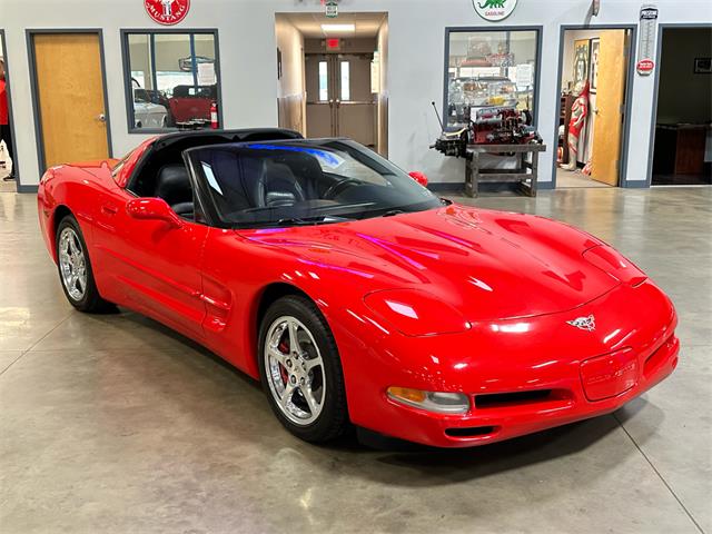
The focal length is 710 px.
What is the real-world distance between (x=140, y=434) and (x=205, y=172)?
4.20 feet

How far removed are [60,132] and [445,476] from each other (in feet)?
32.4

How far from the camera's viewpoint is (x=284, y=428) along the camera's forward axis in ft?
9.82

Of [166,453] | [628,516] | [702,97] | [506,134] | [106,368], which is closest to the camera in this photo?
[628,516]

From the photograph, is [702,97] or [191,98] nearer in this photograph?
[191,98]

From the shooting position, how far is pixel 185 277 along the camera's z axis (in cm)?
338

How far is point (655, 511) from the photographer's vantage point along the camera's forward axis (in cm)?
237

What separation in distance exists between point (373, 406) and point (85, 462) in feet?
3.84

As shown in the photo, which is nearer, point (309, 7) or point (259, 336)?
point (259, 336)

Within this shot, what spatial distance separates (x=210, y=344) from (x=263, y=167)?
927 millimetres

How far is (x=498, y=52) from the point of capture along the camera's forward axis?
10.3m

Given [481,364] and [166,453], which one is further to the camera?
[166,453]

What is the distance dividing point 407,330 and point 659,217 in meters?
6.78

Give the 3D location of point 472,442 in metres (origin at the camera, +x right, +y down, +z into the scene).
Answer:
(0.39, 0.59, 2.37)

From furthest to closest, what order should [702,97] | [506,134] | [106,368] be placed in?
[702,97], [506,134], [106,368]

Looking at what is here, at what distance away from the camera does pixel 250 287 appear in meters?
2.95

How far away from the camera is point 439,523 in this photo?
230 centimetres

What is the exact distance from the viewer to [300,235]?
3.10 metres

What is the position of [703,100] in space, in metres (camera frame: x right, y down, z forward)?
(6.71, -3.21, 13.62)

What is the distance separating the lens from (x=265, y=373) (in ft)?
9.86

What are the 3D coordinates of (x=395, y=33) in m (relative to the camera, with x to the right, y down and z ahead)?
(0.57, -3.35, 10.15)

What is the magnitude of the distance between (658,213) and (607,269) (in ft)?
20.3

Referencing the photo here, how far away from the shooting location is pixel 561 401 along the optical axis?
2.41 m
